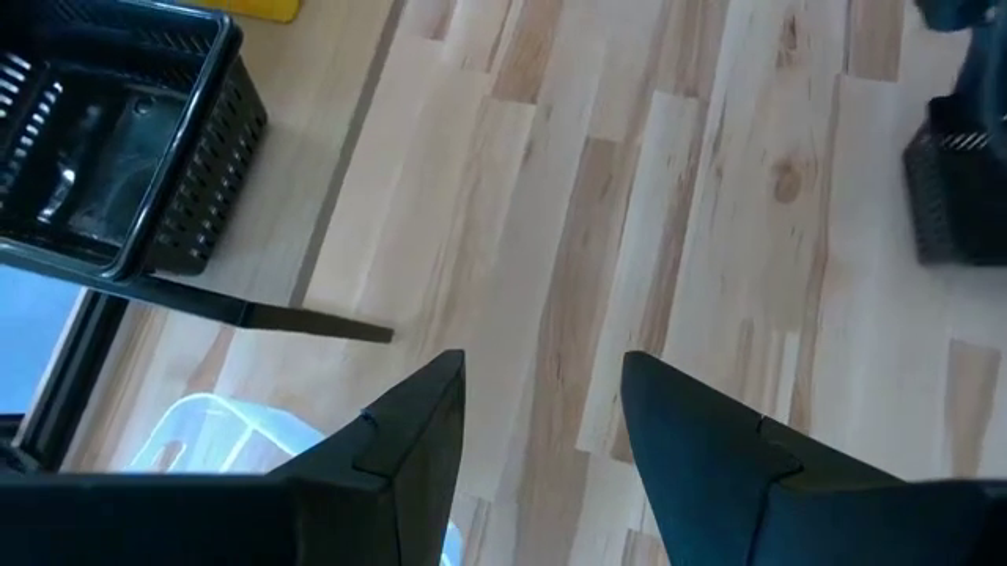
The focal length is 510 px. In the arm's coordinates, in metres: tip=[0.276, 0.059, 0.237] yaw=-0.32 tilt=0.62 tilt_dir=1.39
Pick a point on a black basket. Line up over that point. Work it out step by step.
Black basket: at (955, 173)
Going straight down, the gripper lands at: (560, 411)
Gap right in the image ≈ 0.269 m
Gap up in the image ≈ 0.151 m
Image right, in the arm's axes = (cos(yaw), sin(yaw)) = (cos(-0.32), sin(-0.32)) = (0.949, -0.315)
Image up, in the arm's axes = (-sin(yaw), cos(yaw)) = (0.315, 0.949)
Move = gap right × image right + gap up × image up = 0.269 × (0.949, -0.315) + 0.151 × (0.315, 0.949) = (0.303, 0.059) m
Target = tip + move = (0.276, 0.059) + (0.303, 0.059) = (0.579, 0.118) m
Length of the move = √(0.303² + 0.059²) = 0.309 m
Already lined up (within 0.02 m)? 0.309 ≥ 0.02, so no
